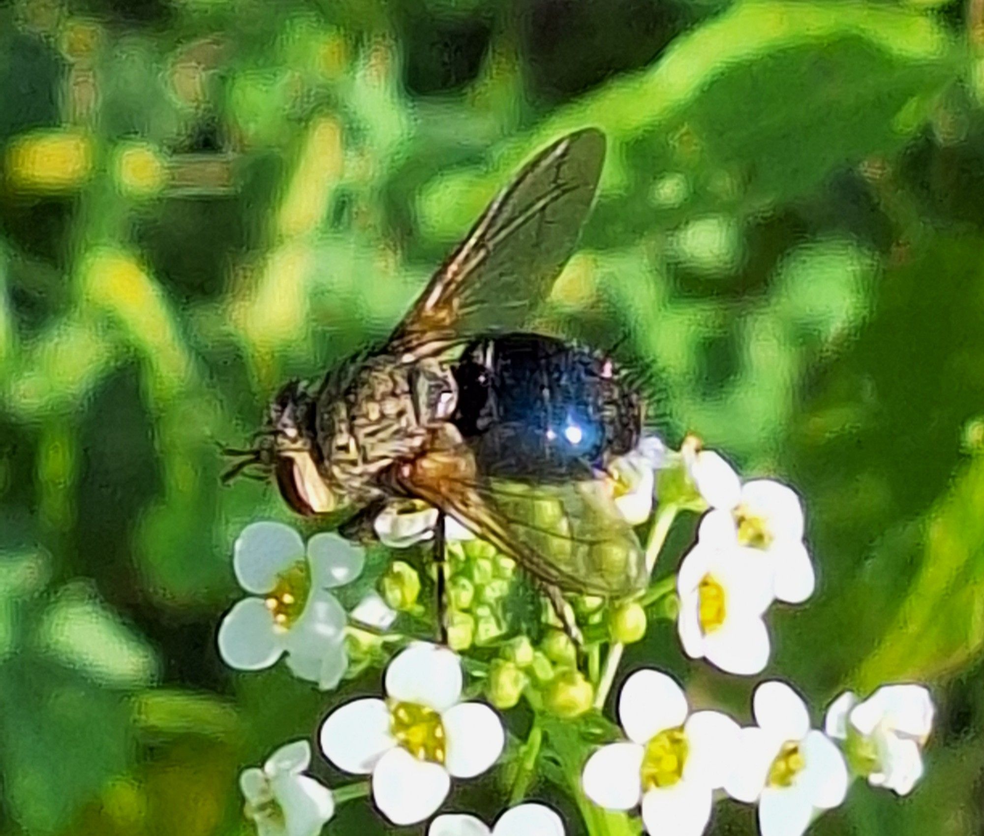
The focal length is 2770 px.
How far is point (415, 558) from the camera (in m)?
0.080
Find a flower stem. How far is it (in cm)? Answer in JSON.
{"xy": [649, 566], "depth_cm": 7.8}
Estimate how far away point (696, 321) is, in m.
0.096
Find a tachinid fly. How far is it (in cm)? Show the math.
Location: (484, 400)
Edges: (441, 538), (559, 140)
Size in the image = √((559 - 441)² + (538 - 140)²) = 415 px
True size ≈ 1.2 cm
Depth = focal length · true size / size in the image = 2770 · 1.2 / 415 = 8.0 cm
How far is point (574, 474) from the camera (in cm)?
7.6
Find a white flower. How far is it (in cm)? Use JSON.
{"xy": [415, 735], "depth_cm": 7.8}
